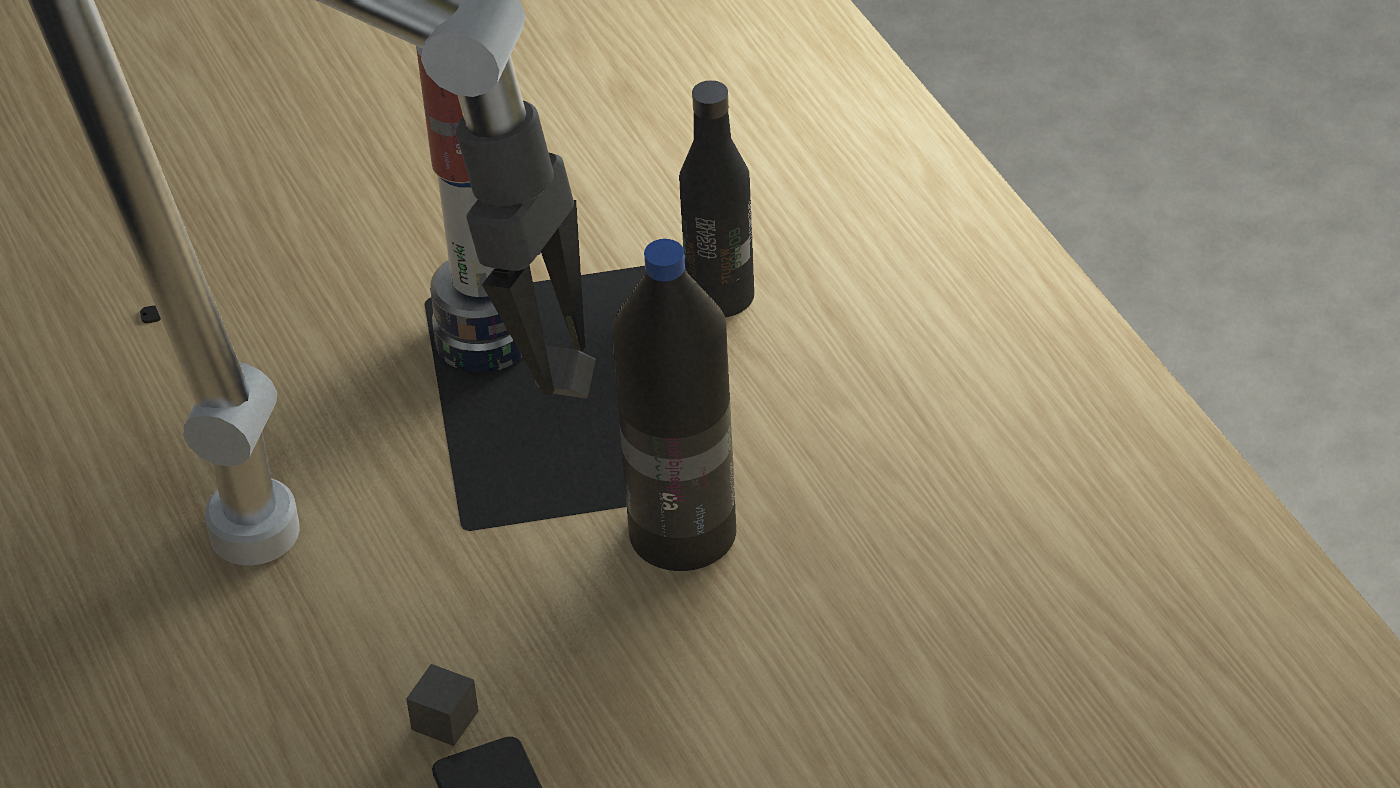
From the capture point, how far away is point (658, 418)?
254.1 cm

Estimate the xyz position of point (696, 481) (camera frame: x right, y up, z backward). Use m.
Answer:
(-0.003, -0.069, -2.594)

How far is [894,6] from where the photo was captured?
15.306 feet

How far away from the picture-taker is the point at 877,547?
2.67 m

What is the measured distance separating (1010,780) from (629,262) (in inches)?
25.96

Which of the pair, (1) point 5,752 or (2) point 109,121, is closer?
(2) point 109,121

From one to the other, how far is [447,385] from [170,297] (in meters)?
0.38

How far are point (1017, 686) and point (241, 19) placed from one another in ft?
3.61

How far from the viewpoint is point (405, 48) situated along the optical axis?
3.15 meters

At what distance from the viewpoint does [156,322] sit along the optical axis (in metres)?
2.90

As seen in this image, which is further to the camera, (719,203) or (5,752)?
(719,203)

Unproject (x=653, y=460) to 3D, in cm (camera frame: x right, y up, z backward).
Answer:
(-3.6, -5.2, -257.8)

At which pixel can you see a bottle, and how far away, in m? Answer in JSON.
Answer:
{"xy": [717, 205], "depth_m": 2.778}

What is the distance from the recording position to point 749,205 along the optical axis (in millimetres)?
2807

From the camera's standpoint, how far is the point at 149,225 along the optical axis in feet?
8.04

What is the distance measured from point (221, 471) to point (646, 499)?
1.118 feet

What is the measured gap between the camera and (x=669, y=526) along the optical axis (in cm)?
262.8

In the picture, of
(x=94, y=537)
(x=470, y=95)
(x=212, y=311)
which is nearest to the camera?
(x=470, y=95)
